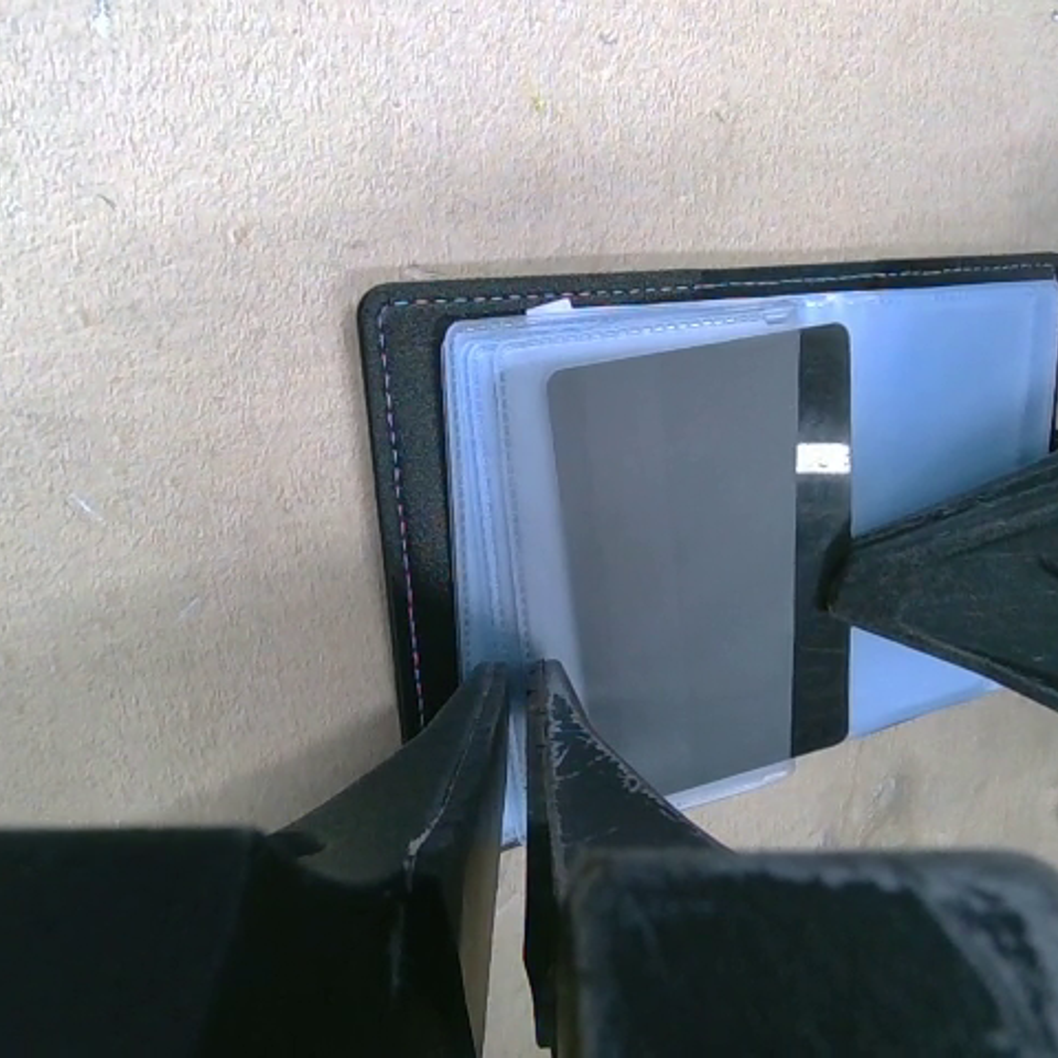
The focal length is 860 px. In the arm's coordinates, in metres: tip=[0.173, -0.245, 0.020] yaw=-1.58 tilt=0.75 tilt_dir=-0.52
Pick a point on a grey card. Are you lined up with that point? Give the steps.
Grey card: at (675, 563)
Spot straight below the gripper: (498, 664)
Offset right in the picture ≈ 0.029 m
Offset up in the picture ≈ 0.019 m
Picture right, in the arm's axes = (cos(yaw), sin(yaw)) = (cos(-1.58), sin(-1.58)) = (-0.009, -1.000)
Picture up, in the arm's axes = (-sin(yaw), cos(yaw)) = (1.000, -0.009)
Move = offset right · picture right + offset up · picture up = 0.029 · (-0.009, -1.000) + 0.019 · (1.000, -0.009) = (0.019, -0.029) m
Target = tip + move = (0.173, -0.245) + (0.019, -0.029) = (0.192, -0.274) m
Distance to move = √(0.019² + (-0.029)²) = 0.035 m
Lined up (within 0.02 m)? 0.035 ≥ 0.02, so no
